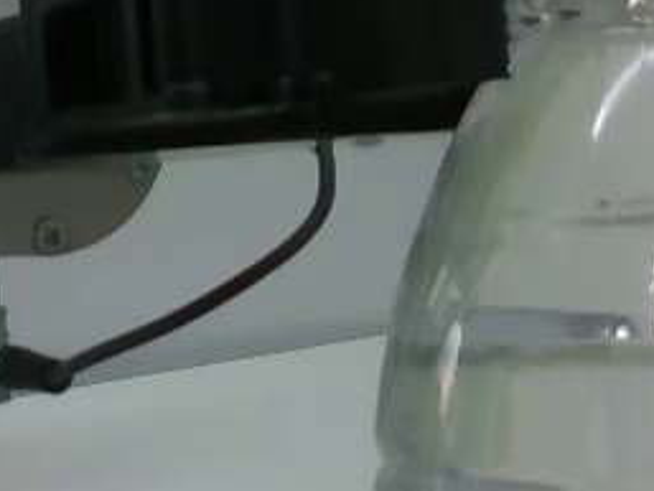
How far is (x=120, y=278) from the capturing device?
30.30 inches

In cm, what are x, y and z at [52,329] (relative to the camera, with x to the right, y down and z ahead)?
(-13.7, 4.2, 76.7)

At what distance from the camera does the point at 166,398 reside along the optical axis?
0.754 metres

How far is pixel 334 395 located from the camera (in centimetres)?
75.0

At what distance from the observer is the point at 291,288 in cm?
80.0

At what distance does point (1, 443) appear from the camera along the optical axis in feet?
2.344

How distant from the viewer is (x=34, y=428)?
28.67 inches

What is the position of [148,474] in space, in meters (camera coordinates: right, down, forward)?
(-0.078, 0.101, 0.679)

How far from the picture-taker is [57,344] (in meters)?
0.770

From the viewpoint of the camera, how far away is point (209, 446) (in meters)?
0.704

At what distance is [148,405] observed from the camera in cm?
74.9
